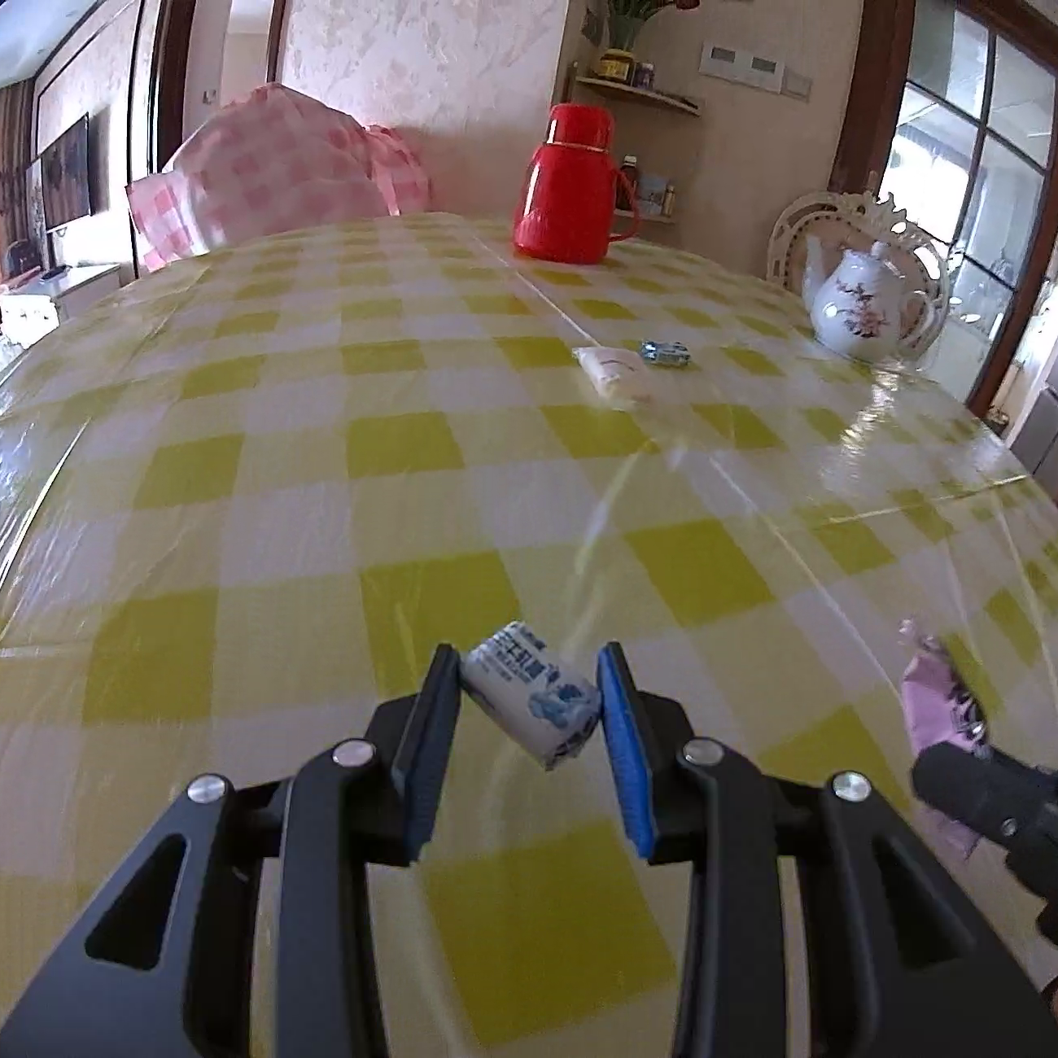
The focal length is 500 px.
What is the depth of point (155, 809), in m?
0.10
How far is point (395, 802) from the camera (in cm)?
6.9
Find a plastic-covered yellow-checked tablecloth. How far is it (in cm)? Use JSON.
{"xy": [403, 439], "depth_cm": 24.8}
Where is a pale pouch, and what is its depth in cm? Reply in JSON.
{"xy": [616, 375], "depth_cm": 30.2}
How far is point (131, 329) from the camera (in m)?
0.34
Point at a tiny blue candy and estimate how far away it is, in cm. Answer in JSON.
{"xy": [665, 353], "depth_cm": 36.8}
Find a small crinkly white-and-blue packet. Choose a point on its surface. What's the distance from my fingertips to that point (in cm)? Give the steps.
Where the fingertips would meet: pixel (530, 666), depth ≈ 13.1 cm
Small crinkly white-and-blue packet: pixel (531, 701), depth ≈ 10.3 cm
Ahead = object depth - fingertip depth = 10.3 - 13.1 = -2.8 cm
Right of the fingertips ≈ 0.0 cm
Down from the fingertips ≈ 0.1 cm
Distance = √(ahead² + right² + down²) = √((-2.8)² + 0.0² + 0.1²) = 2.8 cm
